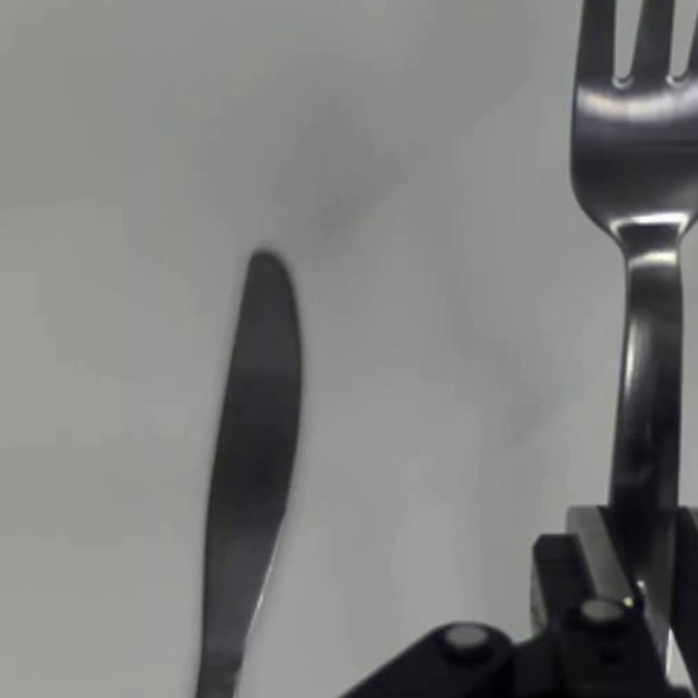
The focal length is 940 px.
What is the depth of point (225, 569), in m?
0.212
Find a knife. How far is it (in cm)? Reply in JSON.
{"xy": [253, 472], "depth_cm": 20.8}
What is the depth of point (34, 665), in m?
0.214
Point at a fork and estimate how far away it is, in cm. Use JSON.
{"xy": [649, 170], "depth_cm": 16.4}
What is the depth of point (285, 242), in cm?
20.1
